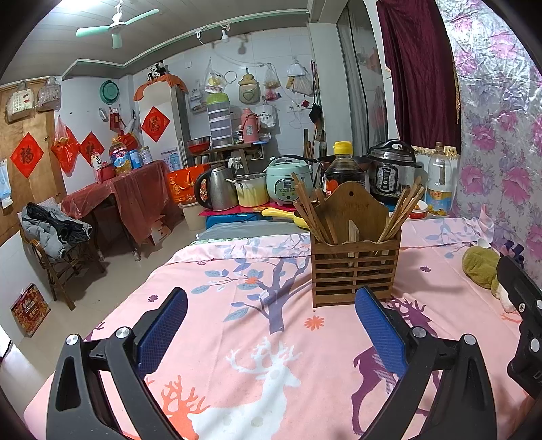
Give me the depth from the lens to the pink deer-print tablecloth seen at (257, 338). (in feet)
around 0.9 feet
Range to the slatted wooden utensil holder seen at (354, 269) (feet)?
around 1.0 feet
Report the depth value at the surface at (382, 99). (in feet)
around 5.8 feet
